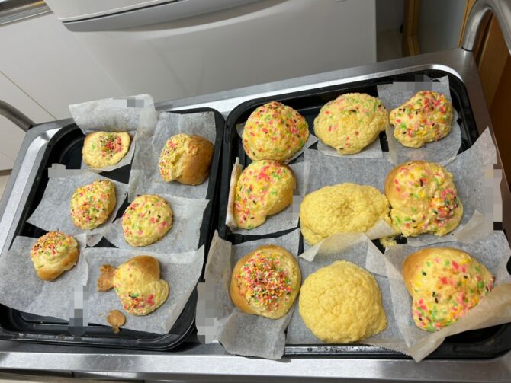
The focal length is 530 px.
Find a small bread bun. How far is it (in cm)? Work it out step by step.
Pixel: (444, 285)
Edge pixels: (412, 298), (486, 268)
Apparent span = √((486 − 412)² + (298 − 268)²) = 80 px
Real span ≈ 8.2 cm
Depth = focal length × real span / apparent span = 530 × 8.2 / 80 = 54.3 cm
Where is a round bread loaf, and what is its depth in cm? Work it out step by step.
Pixel: (341, 211)
Edge pixels: (300, 220), (387, 200)
Apparent span = √((387 − 300)² + (220 − 200)²) = 89 px
Real span ≈ 10.7 cm
Depth = focal length × real span / apparent span = 530 × 10.7 / 89 = 63.7 cm
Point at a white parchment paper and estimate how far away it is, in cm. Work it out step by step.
Pixel: (233, 318)
Edge pixels: (236, 245), (253, 355)
Apparent span = √((253 − 236)² + (355 − 245)²) = 111 px
Real span ≈ 12.6 cm
Depth = focal length × real span / apparent span = 530 × 12.6 / 111 = 60.2 cm
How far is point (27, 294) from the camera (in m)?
0.715
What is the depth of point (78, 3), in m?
0.813
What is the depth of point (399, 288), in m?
0.588
